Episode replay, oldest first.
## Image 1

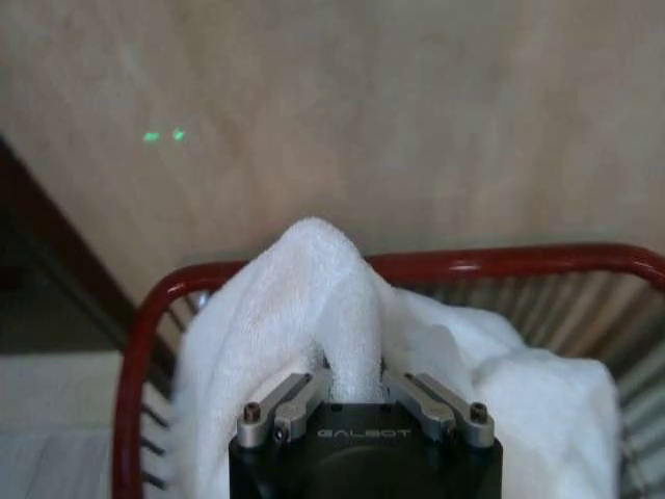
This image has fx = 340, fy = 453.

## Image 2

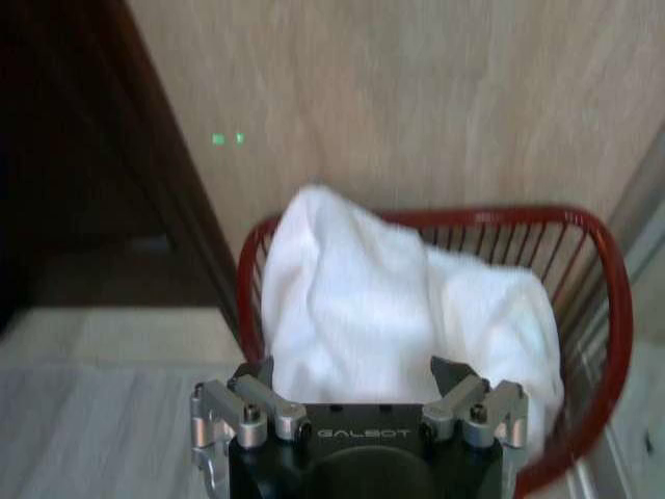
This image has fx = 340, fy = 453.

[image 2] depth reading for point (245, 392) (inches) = 5.7
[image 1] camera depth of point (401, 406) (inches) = 5.6
